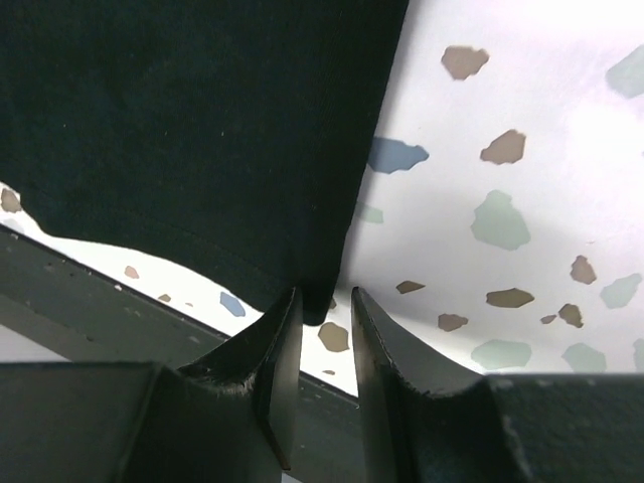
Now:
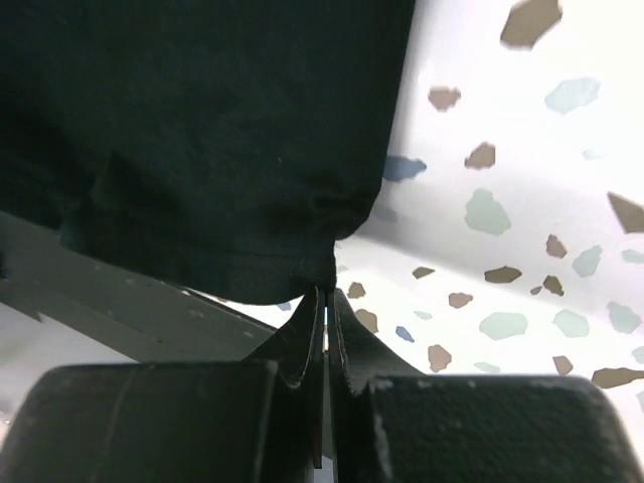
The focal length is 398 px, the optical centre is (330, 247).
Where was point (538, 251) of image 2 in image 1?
[560, 273]
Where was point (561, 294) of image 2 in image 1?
[580, 326]
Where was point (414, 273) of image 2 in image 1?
[399, 286]
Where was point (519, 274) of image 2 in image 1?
[531, 299]
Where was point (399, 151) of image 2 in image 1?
[394, 133]
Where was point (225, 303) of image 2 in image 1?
[168, 302]
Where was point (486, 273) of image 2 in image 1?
[489, 294]
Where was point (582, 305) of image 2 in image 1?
[602, 340]
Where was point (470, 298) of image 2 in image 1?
[464, 321]
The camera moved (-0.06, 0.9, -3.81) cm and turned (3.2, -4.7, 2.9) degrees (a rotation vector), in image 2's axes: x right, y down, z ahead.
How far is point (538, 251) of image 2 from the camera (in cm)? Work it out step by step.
Match in image 1: (560, 273)
Lens distortion: small
With the camera's turn undone = (560, 273) rotated by (-3.2, 4.7, -2.9) degrees = (609, 284)
Disparity in x = 609 - 538 = 71 px
Pixels from centre = 609 - 330 = 279 px
Depth = (focal length * move right - pixels from centre * move ahead) / disparity = (398 * (-0.06) - 279 * (-3.81)) / 71 = (-23.88 - (-1062.99)) / 71 = 1039.11 / 71 = 14.6 cm
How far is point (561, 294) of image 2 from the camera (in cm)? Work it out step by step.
Match in image 1: (580, 326)
Lens distortion: small
With the camera's turn undone = (580, 326) rotated by (-3.2, 4.7, -2.9) degrees = (636, 340)
Disparity in x = 636 - 561 = 75 px
Pixels from centre = 636 - 330 = 306 px
Depth = (focal length * move right - pixels from centre * move ahead) / disparity = (398 * (-0.06) - 306 * (-3.81)) / 75 = (-23.88 - (-1165.86)) / 75 = 1141.98 / 75 = 15.2 cm
